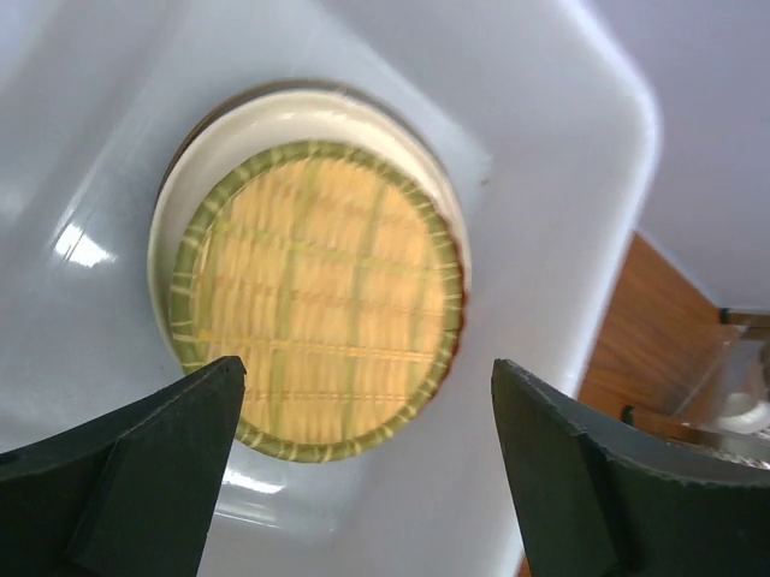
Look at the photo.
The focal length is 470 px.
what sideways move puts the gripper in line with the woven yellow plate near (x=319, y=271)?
The left/right displacement of the woven yellow plate relative to the tool tip is 3.3 centimeters to the left.
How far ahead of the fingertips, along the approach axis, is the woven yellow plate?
Ignoring sideways offset, the woven yellow plate is ahead of the fingertips along the gripper's pointing direction by 10.9 centimeters.
